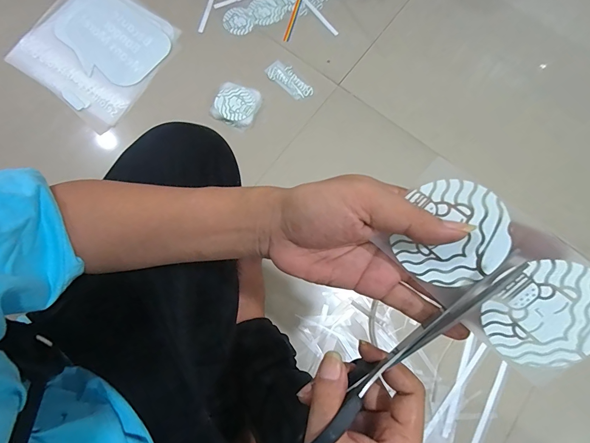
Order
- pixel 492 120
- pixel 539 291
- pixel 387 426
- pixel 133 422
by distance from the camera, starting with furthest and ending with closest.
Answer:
pixel 492 120, pixel 133 422, pixel 387 426, pixel 539 291

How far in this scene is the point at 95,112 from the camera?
0.628 m

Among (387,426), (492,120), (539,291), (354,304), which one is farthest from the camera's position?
(492,120)

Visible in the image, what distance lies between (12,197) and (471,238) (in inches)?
13.05

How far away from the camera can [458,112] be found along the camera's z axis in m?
0.679

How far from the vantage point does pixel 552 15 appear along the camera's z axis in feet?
2.698

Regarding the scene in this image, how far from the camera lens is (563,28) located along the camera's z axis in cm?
82.1

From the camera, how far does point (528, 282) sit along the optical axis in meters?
0.210

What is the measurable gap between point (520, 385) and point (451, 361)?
0.113 m

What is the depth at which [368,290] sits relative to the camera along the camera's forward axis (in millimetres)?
251

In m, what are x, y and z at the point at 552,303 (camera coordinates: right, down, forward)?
(0.150, 0.048, 0.209)

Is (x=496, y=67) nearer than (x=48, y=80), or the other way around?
(x=48, y=80)

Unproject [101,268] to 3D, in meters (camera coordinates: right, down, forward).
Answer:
(-0.195, 0.047, 0.326)

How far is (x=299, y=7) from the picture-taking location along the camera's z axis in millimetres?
734

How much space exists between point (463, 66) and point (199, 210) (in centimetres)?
67.4

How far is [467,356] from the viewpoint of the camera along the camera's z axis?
0.609 meters

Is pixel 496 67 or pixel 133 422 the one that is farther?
pixel 496 67

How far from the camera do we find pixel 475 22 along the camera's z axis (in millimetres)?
759

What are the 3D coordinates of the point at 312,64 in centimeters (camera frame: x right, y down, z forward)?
(3.5, -32.7, 70.8)

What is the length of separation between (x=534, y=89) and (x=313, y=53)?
0.448m

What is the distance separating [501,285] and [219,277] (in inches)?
12.25

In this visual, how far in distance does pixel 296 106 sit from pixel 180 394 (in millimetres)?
542

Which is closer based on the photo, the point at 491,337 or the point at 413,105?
the point at 491,337
